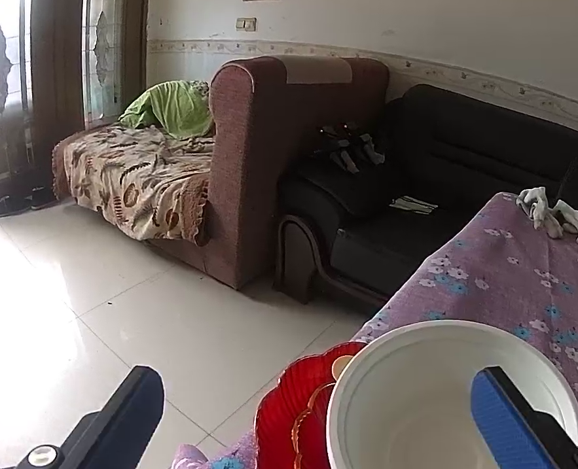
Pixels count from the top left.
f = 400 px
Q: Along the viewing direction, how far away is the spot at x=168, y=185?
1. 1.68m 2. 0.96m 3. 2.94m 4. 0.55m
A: 1
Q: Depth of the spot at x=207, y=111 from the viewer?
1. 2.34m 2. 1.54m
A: 1
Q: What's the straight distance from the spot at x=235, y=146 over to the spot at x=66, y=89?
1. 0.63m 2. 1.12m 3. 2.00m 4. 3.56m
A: 3
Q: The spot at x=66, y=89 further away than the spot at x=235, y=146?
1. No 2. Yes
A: 2
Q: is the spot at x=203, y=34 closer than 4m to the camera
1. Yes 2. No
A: 1
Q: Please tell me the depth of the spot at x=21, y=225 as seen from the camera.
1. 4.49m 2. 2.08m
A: 2
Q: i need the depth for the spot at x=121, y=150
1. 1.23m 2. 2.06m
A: 2
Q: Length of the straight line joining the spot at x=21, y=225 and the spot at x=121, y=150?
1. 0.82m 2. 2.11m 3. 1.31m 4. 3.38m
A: 1
